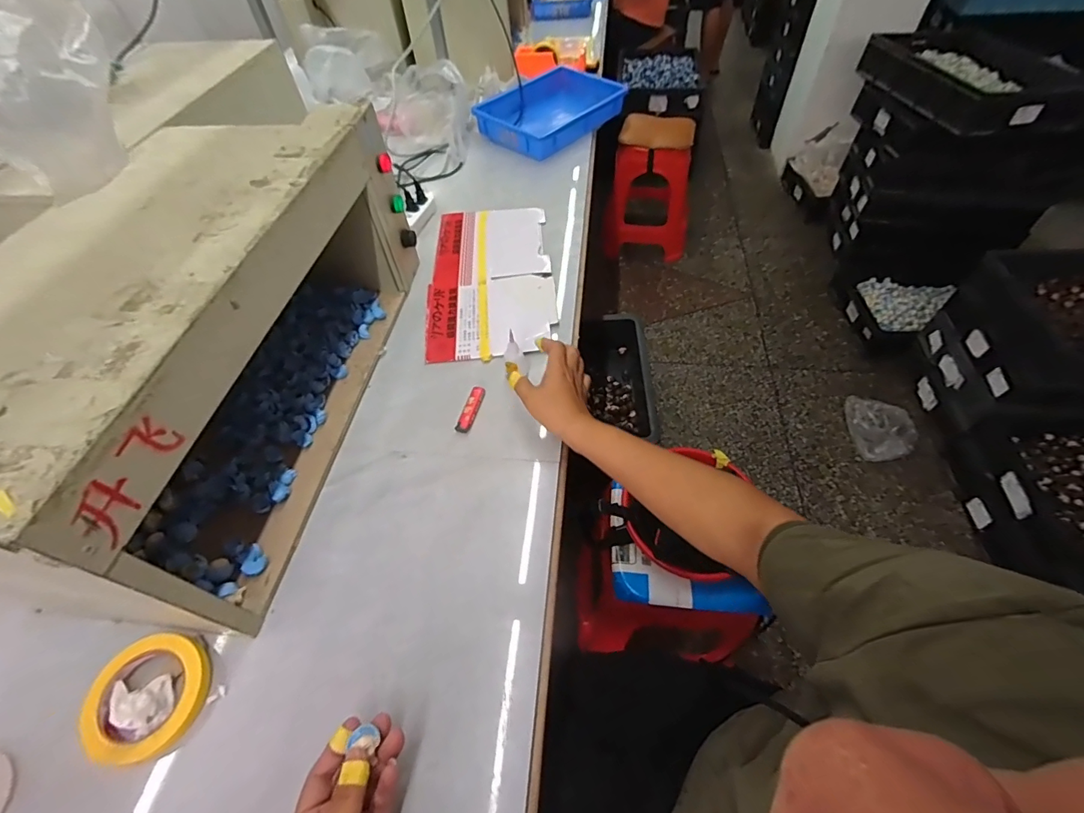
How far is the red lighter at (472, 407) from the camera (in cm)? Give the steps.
Opposite edges: (481, 386), (460, 433)
Physical span ~ 7.4 cm
Apparent span = sqrt((481 - 460)**2 + (433 - 386)**2) = 51 px
Focal length ~ 460 px
Depth = focal length * physical span / apparent span = 460 * 7.4 / 51 = 66.7 cm
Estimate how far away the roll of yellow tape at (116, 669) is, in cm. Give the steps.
Opposite edges: (195, 636), (97, 764)
Physical span ~ 16.1 cm
Apparent span = sqrt((195 - 97)**2 + (764 - 636)**2) = 161 px
Depth = focal length * physical span / apparent span = 460 * 16.1 / 161 = 46.0 cm
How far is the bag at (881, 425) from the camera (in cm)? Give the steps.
Opposite edges: (847, 427), (916, 428)
Physical span ~ 21.9 cm
Apparent span = sqrt((916 - 847)**2 + (428 - 427)**2) = 69 px
Depth = focal length * physical span / apparent span = 460 * 21.9 / 69 = 146.0 cm
